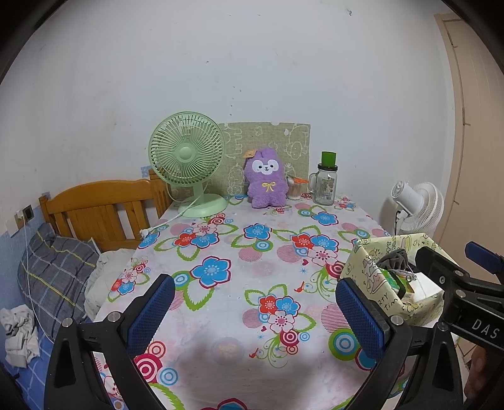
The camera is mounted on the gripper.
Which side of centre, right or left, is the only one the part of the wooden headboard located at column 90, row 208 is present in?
left

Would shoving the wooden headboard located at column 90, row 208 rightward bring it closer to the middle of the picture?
yes

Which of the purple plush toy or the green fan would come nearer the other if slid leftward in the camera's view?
the purple plush toy

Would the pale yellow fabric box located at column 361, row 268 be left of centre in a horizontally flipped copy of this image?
yes

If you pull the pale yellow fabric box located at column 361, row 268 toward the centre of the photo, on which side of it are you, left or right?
left

